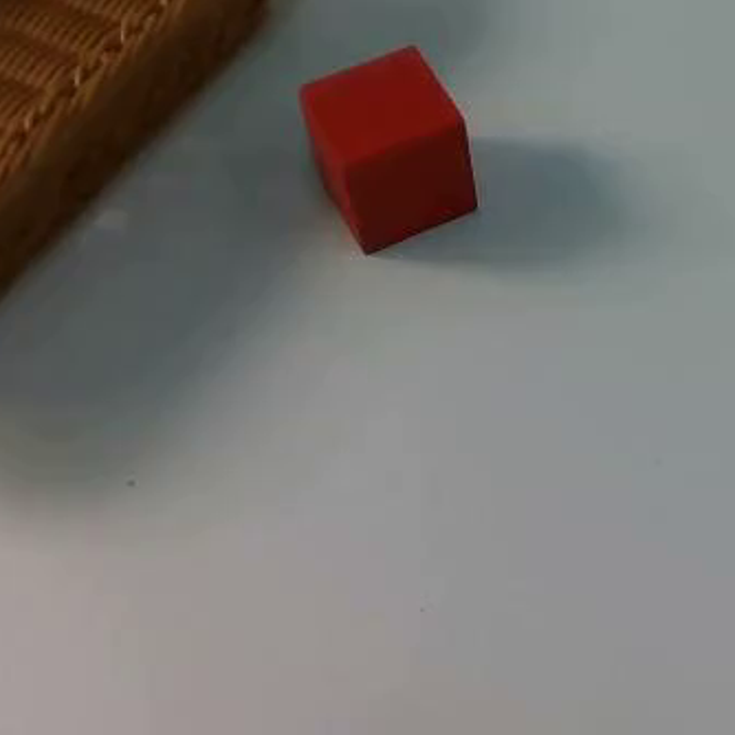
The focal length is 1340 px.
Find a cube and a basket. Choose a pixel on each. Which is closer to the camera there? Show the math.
Cube: pixel (388, 148), depth ≈ 47.7 cm
Basket: pixel (12, 34), depth ≈ 60.3 cm
Comparison: 47.7 < 60.3
Closer: cube
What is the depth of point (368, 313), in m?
0.494
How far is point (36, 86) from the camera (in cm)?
57.9
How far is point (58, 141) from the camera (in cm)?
48.4
